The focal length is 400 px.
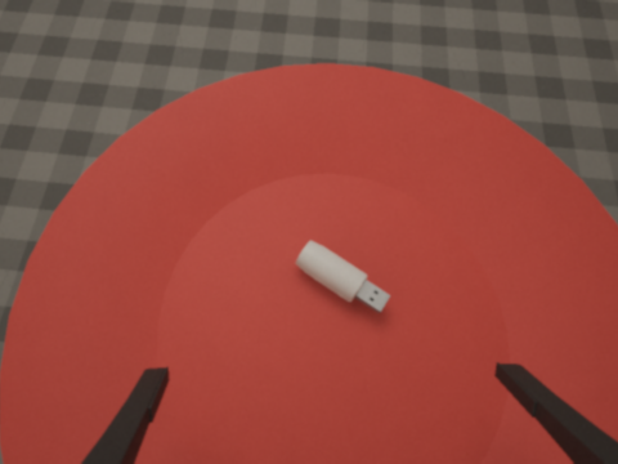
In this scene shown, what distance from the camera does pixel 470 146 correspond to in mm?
199

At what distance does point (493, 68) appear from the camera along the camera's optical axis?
23.6cm

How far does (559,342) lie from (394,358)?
0.219 feet

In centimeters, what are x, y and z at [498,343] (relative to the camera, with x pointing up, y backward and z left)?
(-4.7, -17.6, -7.9)

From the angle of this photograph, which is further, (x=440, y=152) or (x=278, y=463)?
(x=440, y=152)

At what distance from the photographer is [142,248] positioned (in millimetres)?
173

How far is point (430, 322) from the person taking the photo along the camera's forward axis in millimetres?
177

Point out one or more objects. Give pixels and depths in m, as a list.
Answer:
- plate (301, 353): 0.168 m
- plug (340, 276): 0.168 m

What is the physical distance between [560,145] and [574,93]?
3.7 centimetres

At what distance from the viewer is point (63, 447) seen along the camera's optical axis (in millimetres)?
138

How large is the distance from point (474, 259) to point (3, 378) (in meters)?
0.199

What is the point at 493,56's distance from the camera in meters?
0.240

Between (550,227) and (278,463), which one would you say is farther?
(550,227)

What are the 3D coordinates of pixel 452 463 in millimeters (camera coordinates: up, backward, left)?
(-88, -158, -54)

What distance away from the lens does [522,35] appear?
0.247 metres

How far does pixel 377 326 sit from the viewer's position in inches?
6.87

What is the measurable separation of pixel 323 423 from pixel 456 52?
21.0cm

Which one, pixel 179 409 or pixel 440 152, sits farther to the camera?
pixel 440 152
